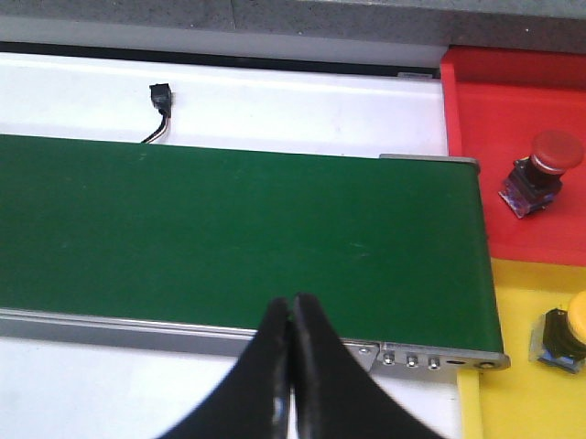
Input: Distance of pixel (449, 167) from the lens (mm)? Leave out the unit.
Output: 355
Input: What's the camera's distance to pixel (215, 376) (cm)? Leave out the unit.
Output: 34.1
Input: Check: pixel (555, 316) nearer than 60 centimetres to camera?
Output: Yes.
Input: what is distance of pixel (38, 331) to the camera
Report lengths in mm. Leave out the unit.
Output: 334
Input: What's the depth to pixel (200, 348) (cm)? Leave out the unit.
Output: 33.4
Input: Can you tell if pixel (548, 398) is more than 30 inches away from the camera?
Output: No.
